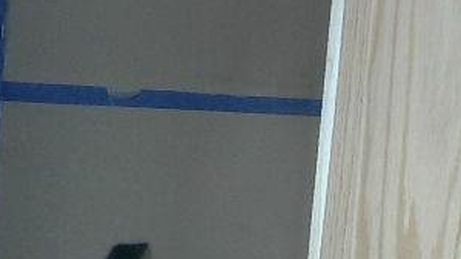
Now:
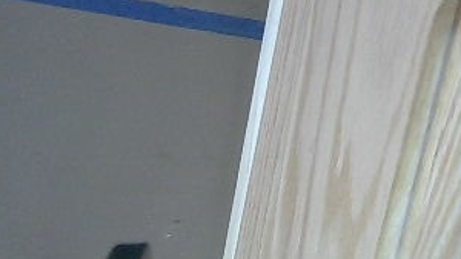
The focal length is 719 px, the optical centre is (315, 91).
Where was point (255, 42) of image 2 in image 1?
[315, 118]
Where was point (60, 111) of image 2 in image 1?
[153, 197]
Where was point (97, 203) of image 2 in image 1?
out of view
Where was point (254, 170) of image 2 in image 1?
[325, 234]
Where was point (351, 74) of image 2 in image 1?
[408, 143]
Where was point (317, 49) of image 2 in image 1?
[374, 123]
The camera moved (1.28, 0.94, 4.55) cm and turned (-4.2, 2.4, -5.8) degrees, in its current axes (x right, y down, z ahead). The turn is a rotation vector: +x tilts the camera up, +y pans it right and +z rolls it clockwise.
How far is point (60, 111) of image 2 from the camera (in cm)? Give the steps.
Same point in image 1: (153, 197)
Lens distortion: small
With the camera's turn undone = (153, 197) rotated by (4.2, -2.4, 5.8) degrees = (115, 126)
Shift in x = 115 - 60 = 55 px
Pixels from centre = 115 - 315 = -200 px
Depth = (focal length * move right - pixels from centre * move ahead) / shift = (719 * 1.28 - (-200) * 4.55) / 55 = (920.32 - (-910)) / 55 = 1830.32 / 55 = 33.3 cm
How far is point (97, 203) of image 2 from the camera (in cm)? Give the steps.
Same point in image 1: out of view, so can't triangulate
Depth by eye: about 35.6 cm
